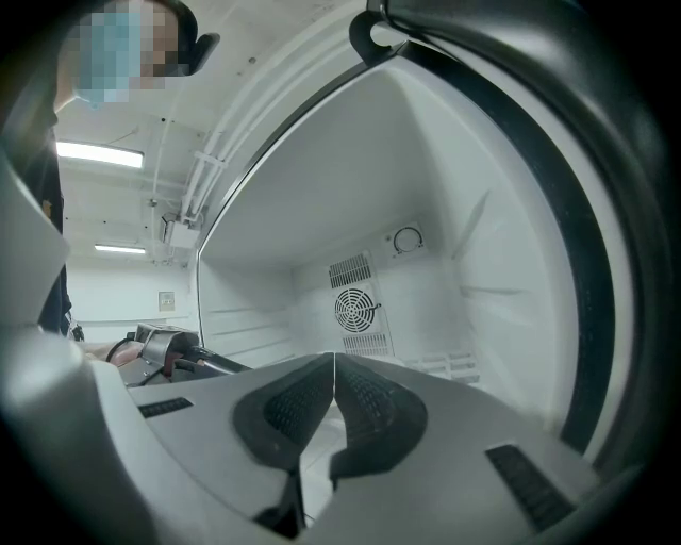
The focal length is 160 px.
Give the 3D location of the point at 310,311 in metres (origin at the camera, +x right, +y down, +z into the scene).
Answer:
(-0.059, 0.089, 0.353)

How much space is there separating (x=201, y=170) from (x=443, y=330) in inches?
93.50

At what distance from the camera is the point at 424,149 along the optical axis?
10.3 cm

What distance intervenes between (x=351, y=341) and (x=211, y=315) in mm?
260

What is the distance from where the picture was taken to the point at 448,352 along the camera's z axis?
7.72 inches

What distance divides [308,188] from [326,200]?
0.030 m

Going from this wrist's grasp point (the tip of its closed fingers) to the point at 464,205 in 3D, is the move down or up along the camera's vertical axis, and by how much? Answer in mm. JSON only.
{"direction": "up", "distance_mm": 93}

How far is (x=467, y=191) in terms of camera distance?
65 mm

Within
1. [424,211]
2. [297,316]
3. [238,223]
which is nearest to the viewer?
[238,223]

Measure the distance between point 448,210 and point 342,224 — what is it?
15.5 cm

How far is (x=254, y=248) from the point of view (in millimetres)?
265

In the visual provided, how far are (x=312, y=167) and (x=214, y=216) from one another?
15.8 centimetres

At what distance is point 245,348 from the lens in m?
0.266

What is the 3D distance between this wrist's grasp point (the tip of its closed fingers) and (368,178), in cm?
16.7

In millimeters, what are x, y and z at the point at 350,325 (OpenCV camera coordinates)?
(26, 98, 286)

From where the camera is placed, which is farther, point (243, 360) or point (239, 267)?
point (239, 267)

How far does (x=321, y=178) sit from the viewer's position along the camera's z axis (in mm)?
150

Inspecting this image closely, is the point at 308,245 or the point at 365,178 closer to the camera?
the point at 365,178

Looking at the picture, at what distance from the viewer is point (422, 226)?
0.750 feet

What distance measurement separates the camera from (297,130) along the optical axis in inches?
3.86

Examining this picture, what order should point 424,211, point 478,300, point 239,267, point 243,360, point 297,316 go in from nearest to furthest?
point 478,300
point 424,211
point 243,360
point 239,267
point 297,316

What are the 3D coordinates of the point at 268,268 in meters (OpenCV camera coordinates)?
(-0.157, -0.007, 0.357)

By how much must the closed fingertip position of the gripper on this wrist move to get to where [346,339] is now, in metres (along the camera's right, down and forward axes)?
(0.026, 0.077, 0.189)

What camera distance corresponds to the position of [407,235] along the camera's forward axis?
24.4 centimetres

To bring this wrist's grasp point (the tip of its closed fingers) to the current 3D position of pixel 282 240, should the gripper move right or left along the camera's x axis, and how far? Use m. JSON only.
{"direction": "left", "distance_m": 0.083}

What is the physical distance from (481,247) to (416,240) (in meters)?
0.170
